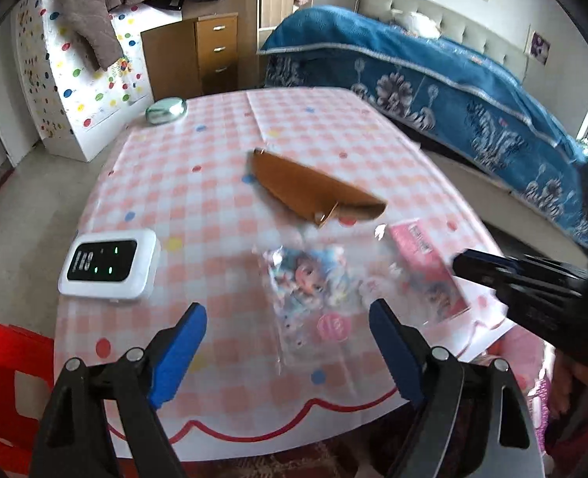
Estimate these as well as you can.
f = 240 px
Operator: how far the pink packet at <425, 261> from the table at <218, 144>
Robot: 24.9 cm
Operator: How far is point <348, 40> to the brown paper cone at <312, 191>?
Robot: 41.8 cm
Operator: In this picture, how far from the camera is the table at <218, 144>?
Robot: 25.7 cm
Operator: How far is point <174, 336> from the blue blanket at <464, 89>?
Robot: 64.3 cm
